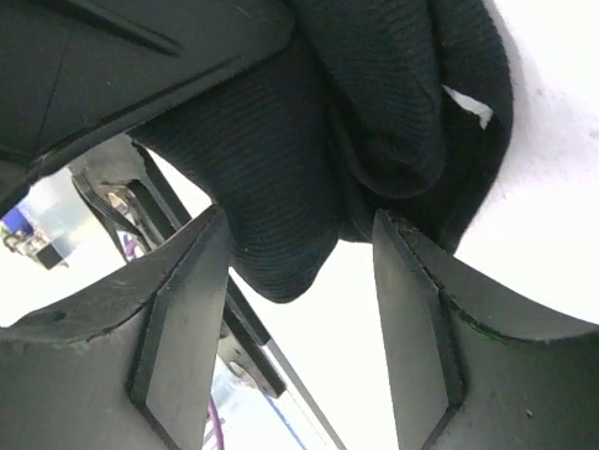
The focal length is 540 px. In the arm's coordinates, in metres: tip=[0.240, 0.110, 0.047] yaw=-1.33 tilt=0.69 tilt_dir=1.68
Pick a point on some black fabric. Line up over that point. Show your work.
Black fabric: at (331, 136)
Spot straight below the gripper: (300, 219)
Error right in the image: about -0.005 m (measured in the arm's xy plane; from this camera angle, the point appears right of the landing spot)
Error up in the image: about 0.015 m
Image right, in the arm's axes = (cos(yaw), sin(yaw)) = (cos(-1.33), sin(-1.33)) = (0.238, -0.971)
Image up, in the arm's axes = (-sin(yaw), cos(yaw)) = (0.971, 0.238)
Move = error right * image right + error up * image up = -0.005 * (0.238, -0.971) + 0.015 * (0.971, 0.238) = (0.013, 0.008) m
Goal = tip + move = (0.240, 0.110) + (0.013, 0.008) = (0.253, 0.118) m
Distance to move = sqrt(0.013^2 + 0.008^2) = 0.015 m
Lined up to begin with (within 0.02 m)? 0.015 < 0.02, so yes
